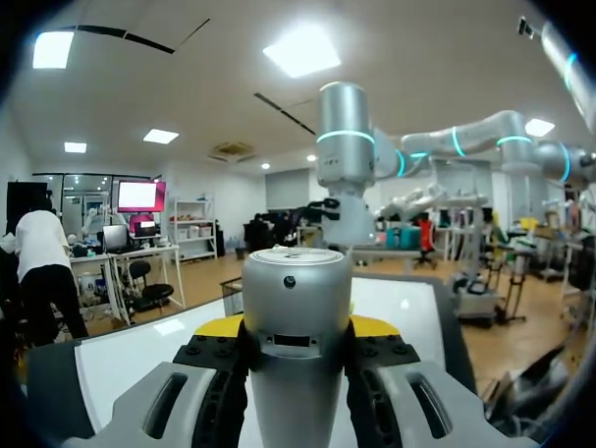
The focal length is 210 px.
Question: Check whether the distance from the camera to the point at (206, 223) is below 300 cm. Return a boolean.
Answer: False

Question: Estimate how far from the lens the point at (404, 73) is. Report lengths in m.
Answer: Approximately 1.687 m

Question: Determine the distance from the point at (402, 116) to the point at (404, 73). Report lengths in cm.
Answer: Approximately 117.2 cm

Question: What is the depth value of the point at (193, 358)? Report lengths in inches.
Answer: Approximately 2.4 in

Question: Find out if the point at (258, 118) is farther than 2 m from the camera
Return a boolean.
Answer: True

